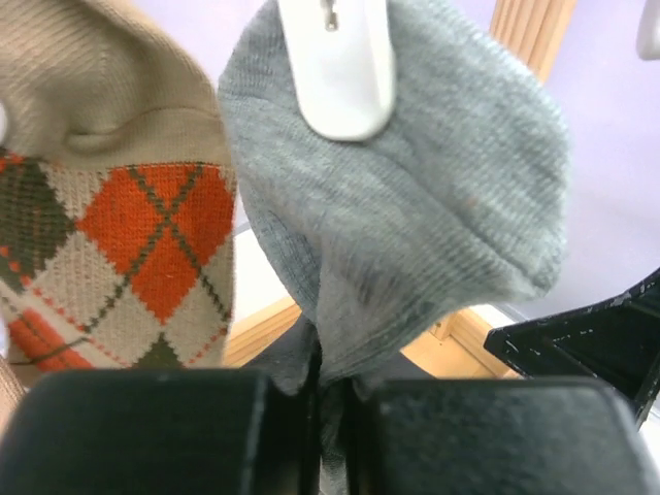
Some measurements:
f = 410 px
Query: distance from camera to the spot at pixel (352, 236), in m? Digits only.
Result: 0.072
Query: Where in the image do you see the plain sock, and how far from the camera (in m)? Not visible? Then just say "n/a".
Result: (413, 206), 0.066 m
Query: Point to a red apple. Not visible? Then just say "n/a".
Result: n/a
Query: Distance of the spot at pixel (395, 340) from the lens, in m? Digits only.
Result: 0.074
Query: Is the distance from the camera to the white clip @ (335, 62) greater than the distance to the spot at pixel (587, 363)? (yes/no)
Not visible? Then just say "n/a".
Result: No
